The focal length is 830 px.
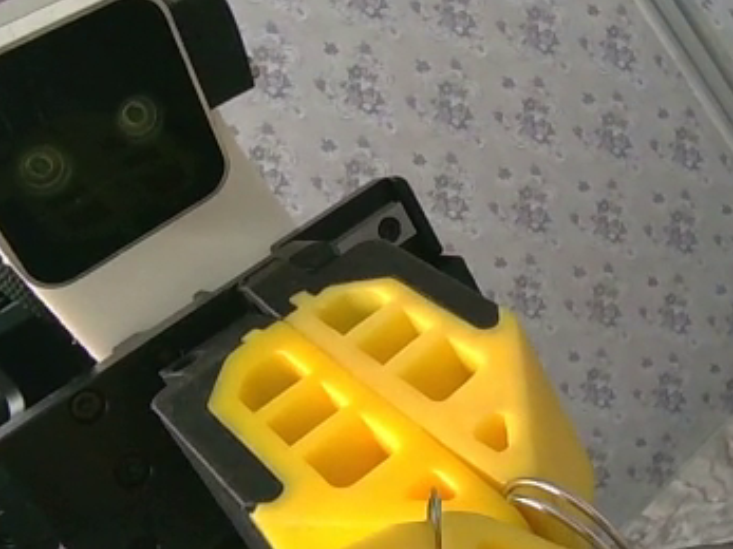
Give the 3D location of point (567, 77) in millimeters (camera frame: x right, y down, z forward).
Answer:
(198, -195, 797)

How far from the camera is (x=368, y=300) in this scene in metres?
0.147

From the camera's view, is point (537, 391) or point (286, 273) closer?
point (537, 391)

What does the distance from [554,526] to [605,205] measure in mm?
758

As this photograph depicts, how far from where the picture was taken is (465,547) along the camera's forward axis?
83mm

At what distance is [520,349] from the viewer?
0.414 ft

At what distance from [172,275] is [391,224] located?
0.054m

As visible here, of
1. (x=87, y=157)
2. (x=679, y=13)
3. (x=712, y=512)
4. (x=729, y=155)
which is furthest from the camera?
(x=729, y=155)

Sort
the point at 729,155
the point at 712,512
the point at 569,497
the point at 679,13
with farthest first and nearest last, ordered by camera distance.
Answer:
the point at 729,155, the point at 679,13, the point at 712,512, the point at 569,497

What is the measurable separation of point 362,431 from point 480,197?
68.6cm

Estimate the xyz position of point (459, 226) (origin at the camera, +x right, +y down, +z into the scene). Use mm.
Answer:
(90, -46, 794)

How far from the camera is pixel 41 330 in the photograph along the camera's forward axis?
0.854ft

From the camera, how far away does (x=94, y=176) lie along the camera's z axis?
14.6 centimetres

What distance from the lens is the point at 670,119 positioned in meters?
0.827

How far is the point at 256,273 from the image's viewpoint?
0.539ft

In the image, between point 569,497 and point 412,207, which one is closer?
point 569,497

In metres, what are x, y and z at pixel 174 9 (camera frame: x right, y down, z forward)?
(-0.035, -0.049, 0.152)

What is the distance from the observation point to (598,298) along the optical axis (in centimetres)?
83.6

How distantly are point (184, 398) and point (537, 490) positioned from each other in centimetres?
6.2

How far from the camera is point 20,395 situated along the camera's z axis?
25.0 cm

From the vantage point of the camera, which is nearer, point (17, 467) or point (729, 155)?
point (17, 467)

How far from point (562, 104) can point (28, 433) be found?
0.724 metres
